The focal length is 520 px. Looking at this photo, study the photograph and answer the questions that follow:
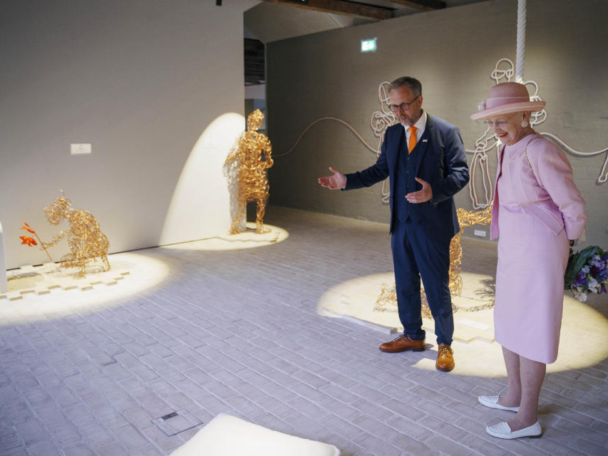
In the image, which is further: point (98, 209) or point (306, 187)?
point (306, 187)

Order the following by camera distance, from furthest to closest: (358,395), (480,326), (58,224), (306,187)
(306,187) > (58,224) > (480,326) > (358,395)

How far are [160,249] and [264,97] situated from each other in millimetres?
5390

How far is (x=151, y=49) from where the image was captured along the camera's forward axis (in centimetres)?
661

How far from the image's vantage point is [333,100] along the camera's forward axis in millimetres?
9325

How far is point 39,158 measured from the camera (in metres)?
5.91

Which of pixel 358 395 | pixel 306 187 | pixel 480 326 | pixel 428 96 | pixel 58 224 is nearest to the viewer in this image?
pixel 358 395

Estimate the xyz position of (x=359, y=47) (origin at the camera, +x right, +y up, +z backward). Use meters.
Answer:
(0.93, 3.03, -8.74)

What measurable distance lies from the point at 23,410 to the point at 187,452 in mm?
1249

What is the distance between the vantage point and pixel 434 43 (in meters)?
7.69

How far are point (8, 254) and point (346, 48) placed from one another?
20.1ft

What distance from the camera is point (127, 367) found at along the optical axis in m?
3.49

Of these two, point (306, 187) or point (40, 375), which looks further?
point (306, 187)

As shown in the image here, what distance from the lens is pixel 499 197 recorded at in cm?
271

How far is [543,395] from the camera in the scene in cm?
309

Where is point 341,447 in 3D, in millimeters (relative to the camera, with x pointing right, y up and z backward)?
(185, -1093, -2597)

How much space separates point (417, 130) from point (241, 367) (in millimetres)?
1928

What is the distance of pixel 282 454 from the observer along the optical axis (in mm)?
2279

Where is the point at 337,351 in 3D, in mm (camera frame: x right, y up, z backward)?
(240, -888, -3736)

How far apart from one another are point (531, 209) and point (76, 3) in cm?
567

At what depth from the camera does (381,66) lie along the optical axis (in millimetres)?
8440

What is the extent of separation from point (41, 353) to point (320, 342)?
2004 mm

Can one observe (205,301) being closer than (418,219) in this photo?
No
